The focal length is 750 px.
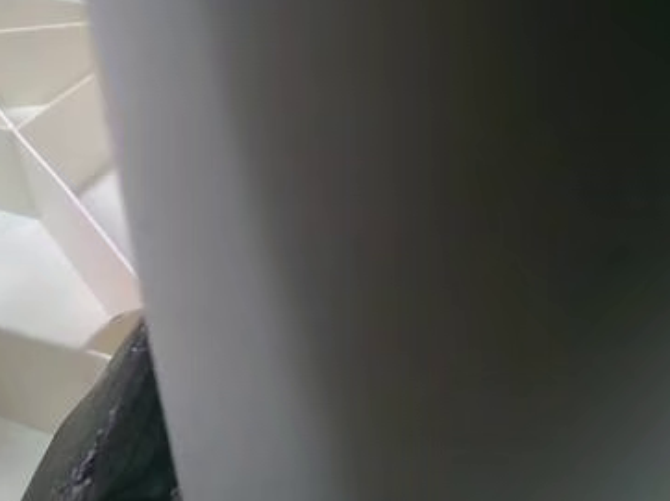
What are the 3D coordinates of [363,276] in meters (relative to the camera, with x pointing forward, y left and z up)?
(0.050, -0.002, -0.002)

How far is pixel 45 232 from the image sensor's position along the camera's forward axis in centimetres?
24.1

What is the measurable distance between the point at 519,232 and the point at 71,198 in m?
0.210

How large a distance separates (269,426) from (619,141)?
0.033 meters

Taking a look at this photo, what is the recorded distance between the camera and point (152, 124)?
51 mm

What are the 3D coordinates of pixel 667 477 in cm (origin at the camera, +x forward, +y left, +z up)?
(6.0, -2.6, -1.8)

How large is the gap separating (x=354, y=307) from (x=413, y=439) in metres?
0.012

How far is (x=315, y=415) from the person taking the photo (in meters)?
0.056

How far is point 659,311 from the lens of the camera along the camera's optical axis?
0.165 ft

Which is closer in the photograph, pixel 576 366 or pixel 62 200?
pixel 576 366

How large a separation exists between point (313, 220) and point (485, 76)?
1.4cm

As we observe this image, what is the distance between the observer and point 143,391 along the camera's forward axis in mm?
67

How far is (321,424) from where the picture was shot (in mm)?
57

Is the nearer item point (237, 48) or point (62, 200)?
point (237, 48)

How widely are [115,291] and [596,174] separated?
0.597 feet

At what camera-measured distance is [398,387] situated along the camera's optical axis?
0.054m

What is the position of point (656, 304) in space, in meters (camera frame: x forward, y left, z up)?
(0.050, -0.021, -0.004)

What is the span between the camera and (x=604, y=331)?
5.1 centimetres

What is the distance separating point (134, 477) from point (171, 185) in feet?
0.087

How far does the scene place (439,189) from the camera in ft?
0.150

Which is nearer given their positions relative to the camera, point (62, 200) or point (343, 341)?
point (343, 341)
